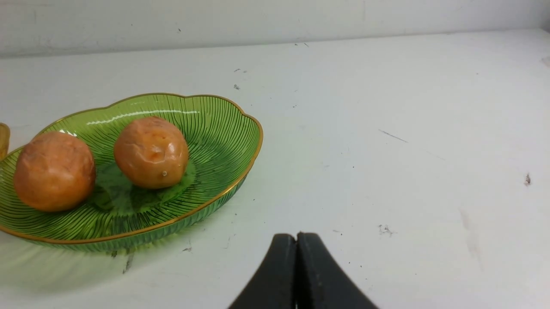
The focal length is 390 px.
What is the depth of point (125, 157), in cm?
35.6
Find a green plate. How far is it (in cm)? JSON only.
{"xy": [129, 215], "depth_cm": 35.7}
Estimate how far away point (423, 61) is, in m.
0.64
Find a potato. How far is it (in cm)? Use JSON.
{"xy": [151, 151], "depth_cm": 35.1}
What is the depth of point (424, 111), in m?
0.50
